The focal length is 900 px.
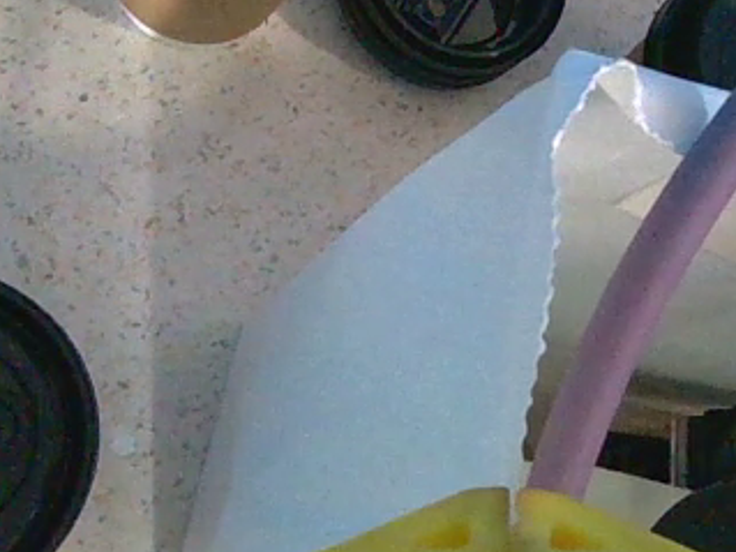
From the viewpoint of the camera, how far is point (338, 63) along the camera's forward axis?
36.8 cm

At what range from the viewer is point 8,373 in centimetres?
22.5

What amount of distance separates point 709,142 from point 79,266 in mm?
273

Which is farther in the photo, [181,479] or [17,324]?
[181,479]

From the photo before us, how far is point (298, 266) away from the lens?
352 millimetres

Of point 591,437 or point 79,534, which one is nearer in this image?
point 591,437

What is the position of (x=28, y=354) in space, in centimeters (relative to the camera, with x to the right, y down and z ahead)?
(-8.0, 1.8, 23.0)

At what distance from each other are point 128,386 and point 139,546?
0.175 ft

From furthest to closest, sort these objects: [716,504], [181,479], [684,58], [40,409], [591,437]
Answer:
[181,479] → [684,58] → [40,409] → [716,504] → [591,437]

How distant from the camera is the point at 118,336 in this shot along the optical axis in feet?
1.085

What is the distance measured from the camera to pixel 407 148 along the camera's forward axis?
37.1 cm

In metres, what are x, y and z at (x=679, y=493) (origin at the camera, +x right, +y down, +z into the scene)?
(0.080, 0.055, 0.225)

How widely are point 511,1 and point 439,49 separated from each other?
0.154ft

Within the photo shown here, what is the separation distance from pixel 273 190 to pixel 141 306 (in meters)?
0.064

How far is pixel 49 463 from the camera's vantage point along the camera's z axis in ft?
0.743

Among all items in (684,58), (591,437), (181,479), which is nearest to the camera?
(591,437)

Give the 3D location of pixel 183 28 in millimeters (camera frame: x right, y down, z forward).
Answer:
(-65, -88, 326)

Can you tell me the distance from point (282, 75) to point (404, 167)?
0.200 feet

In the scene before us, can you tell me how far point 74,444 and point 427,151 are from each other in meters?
0.194

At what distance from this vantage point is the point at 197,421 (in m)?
0.333

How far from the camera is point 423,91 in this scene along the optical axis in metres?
0.376

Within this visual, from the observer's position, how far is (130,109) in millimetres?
343

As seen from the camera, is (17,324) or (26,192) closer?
(17,324)
